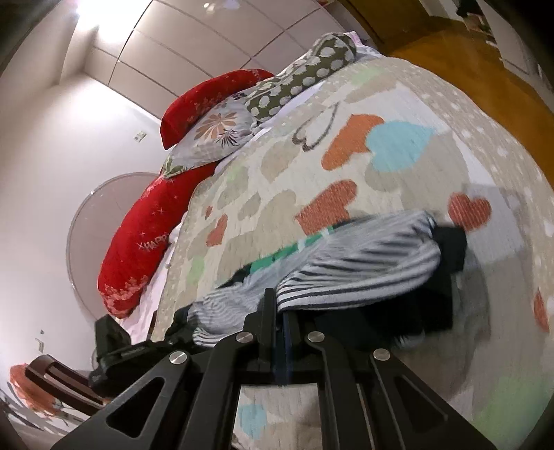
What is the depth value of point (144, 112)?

74.3 inches

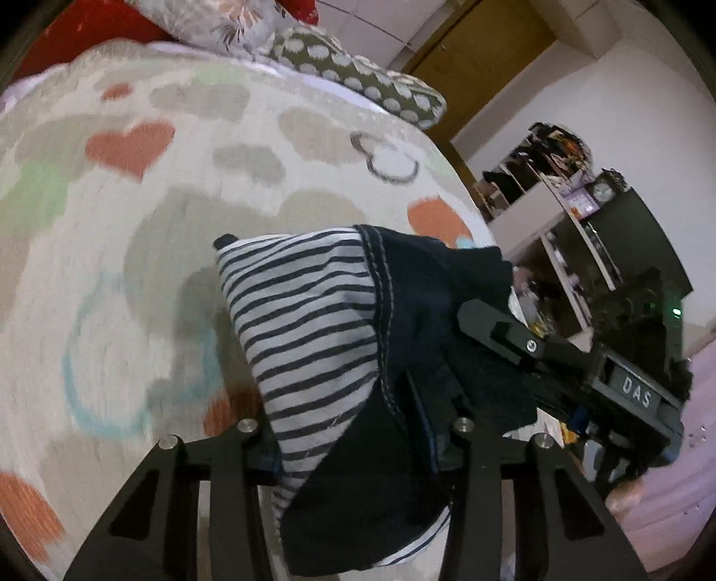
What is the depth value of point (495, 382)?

4.5 inches

